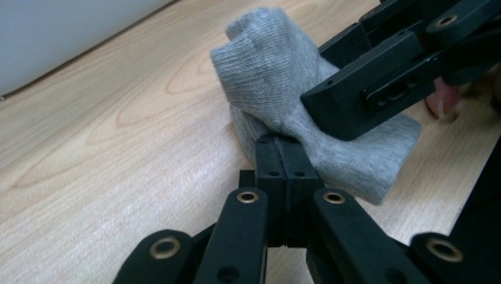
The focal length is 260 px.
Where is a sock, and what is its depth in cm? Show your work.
Pixel: (266, 76)
Edges: (218, 46), (392, 189)
Size in the image = √((392 - 218)² + (189 - 46)²) = 225 px
Real size ≈ 7.6 cm
Distance = focal length × real size / size in the image = 260 × 7.6 / 225 = 8.8 cm
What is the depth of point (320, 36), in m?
0.167
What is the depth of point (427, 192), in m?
0.113
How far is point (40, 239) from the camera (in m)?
0.095
